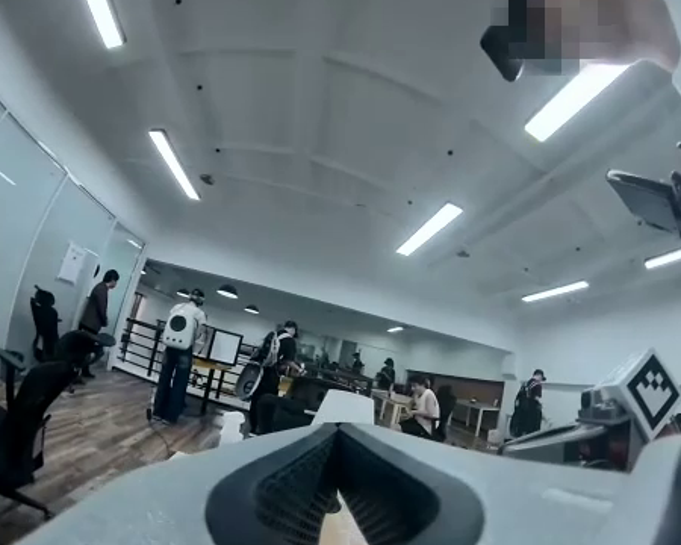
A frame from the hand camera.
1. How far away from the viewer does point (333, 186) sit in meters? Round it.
3.5 m
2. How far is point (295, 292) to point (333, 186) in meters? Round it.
1.8 m
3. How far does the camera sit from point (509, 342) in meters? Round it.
4.3 m
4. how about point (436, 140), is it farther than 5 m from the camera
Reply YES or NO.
NO
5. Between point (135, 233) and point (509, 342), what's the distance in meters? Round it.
7.7 m
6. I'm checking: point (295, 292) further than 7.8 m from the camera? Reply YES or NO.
NO
